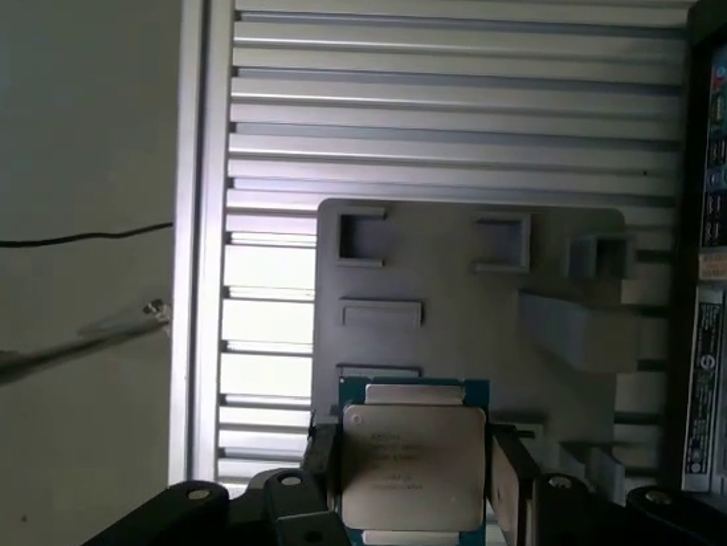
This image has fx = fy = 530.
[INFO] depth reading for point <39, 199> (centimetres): 125
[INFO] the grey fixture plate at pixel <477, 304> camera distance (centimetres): 37
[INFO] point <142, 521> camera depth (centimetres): 9
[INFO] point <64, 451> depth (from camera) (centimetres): 125
